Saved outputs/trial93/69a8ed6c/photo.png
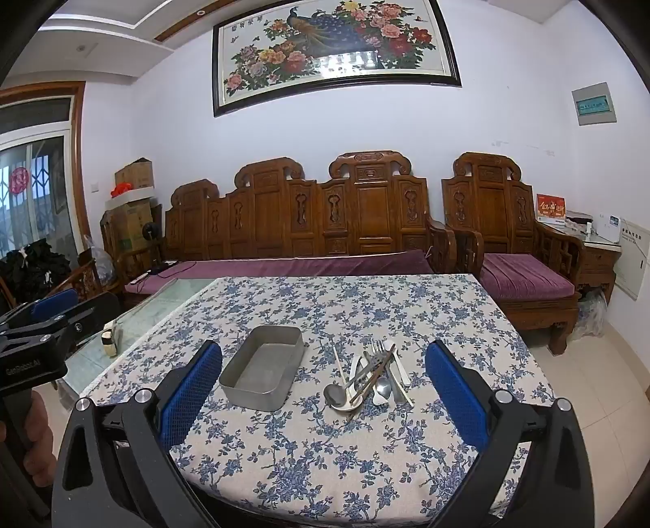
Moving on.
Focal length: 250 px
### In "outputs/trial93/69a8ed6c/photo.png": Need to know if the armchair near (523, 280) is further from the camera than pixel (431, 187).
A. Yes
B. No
B

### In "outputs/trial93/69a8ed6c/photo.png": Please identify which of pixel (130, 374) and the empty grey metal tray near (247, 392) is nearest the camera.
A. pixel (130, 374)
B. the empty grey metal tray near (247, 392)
B

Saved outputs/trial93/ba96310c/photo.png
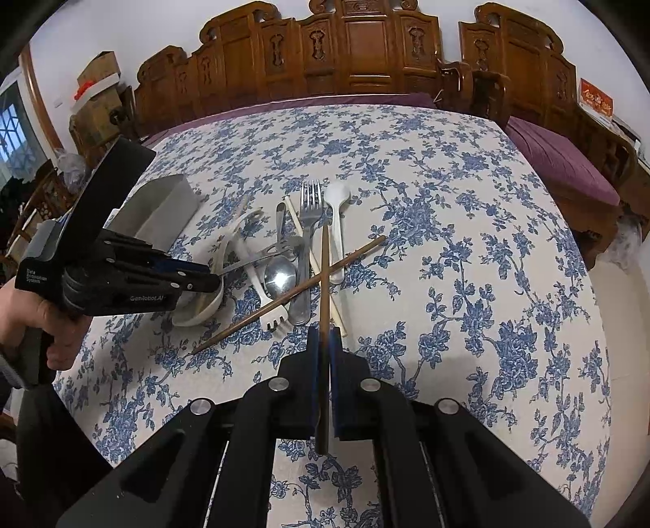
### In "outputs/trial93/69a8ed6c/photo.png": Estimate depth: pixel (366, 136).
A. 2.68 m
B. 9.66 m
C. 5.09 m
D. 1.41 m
D

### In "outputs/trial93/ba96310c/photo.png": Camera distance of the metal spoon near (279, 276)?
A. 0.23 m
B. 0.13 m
A

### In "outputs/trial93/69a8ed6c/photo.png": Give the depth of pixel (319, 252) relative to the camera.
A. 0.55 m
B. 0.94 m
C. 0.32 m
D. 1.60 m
D

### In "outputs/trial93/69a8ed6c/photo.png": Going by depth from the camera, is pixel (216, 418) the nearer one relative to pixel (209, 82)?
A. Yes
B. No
A

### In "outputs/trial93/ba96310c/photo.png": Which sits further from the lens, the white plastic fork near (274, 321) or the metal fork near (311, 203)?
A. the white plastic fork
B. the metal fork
B

